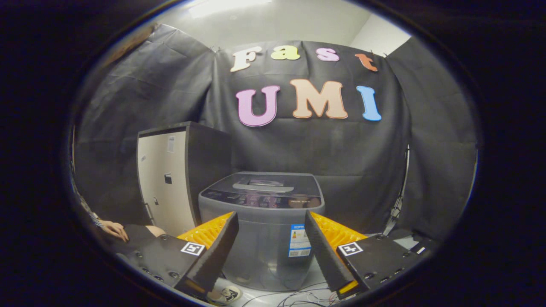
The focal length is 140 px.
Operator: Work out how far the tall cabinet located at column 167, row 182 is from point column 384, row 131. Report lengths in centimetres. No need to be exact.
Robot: 111
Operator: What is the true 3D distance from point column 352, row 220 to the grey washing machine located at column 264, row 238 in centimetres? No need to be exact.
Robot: 71
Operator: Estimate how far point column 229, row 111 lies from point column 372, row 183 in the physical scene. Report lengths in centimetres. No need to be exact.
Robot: 107
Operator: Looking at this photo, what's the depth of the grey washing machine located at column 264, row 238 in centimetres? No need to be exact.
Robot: 32
